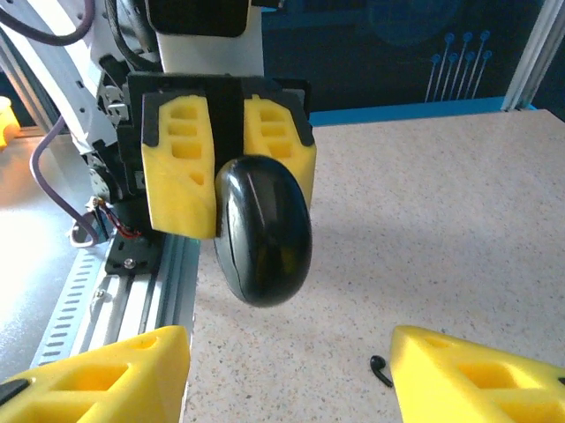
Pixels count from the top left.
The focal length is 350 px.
**Question:** Ranking the point at [512, 251] and the case near [263, 233] by distance from the camera, which comes out farther?
**Answer:** the point at [512, 251]

**Question:** Is the point at [41, 333] farther from the camera than the point at [235, 230], or is it the other way around?
**Answer:** the point at [41, 333]

**Question:** Tell me how far into the scene the point at [218, 191] sits, measured from the camera.
**Answer:** 0.112 m

**Question:** Measure the straight-line distance from the point at [158, 178] to the case near [263, 233].
**Answer:** 0.049 m

**Question:** Hey, which is nearer the camera, the point at [306, 25] or the point at [158, 178]?
**Answer:** the point at [158, 178]

**Question:** Estimate how far the point at [428, 400] lies from the point at [235, 230] in the physical scene.
**Answer:** 0.063 m

**Question:** How much distance lies between the point at [218, 191] and the point at [306, 25], point to point?
**Answer:** 0.648 m

**Question:** From where this photo was taken, how far away is the point at [428, 400]?
**Answer:** 0.070 m

